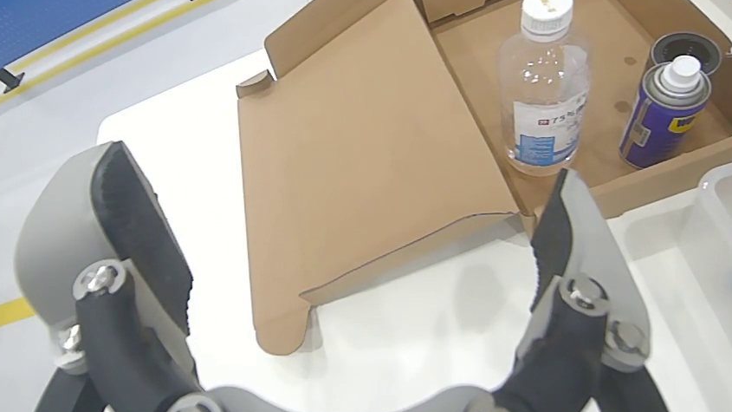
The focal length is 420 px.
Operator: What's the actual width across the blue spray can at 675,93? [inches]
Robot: Around 1.7 inches, I'd say.
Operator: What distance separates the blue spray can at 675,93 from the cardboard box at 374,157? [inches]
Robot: Somewhere around 9.6 inches.
